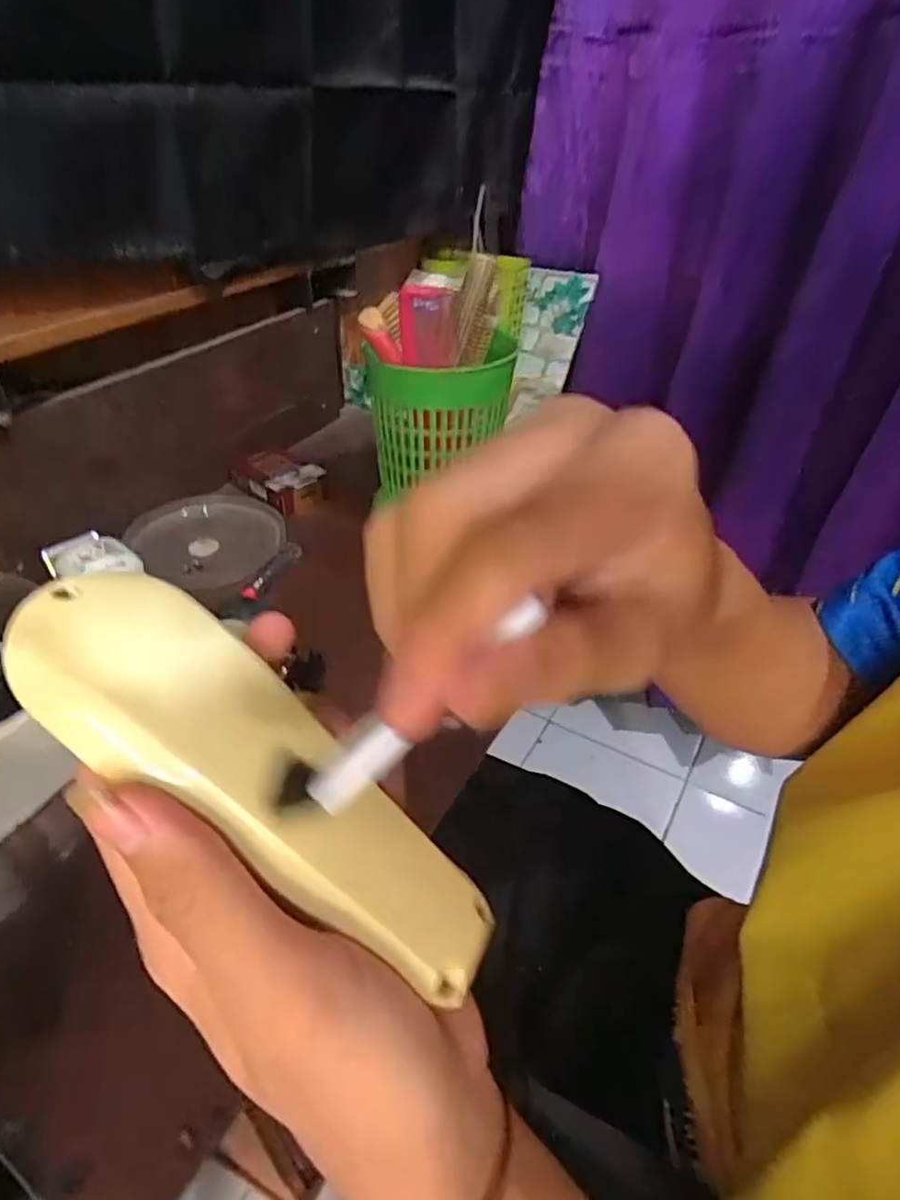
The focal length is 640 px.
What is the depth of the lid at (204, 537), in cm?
55.3
